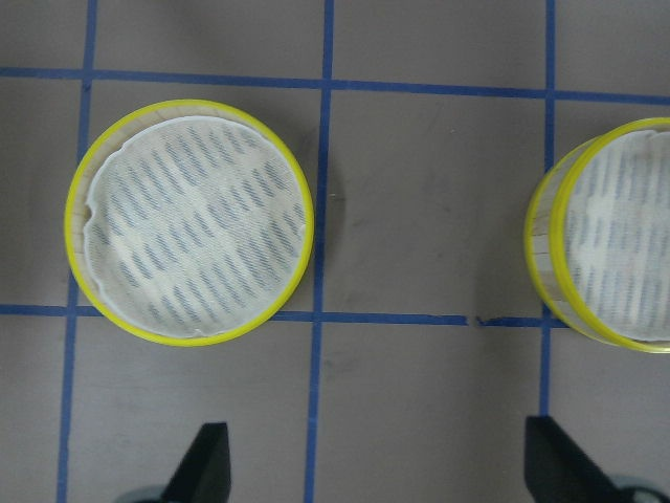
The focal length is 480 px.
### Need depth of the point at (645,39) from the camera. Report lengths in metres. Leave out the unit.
0.518

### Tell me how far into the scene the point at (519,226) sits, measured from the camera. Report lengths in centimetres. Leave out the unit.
50.8

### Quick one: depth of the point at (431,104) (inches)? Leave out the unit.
19.8

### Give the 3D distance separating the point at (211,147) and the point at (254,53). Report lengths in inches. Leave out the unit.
4.5

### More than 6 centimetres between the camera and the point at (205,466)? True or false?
True.

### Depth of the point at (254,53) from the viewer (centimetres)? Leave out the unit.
49.6

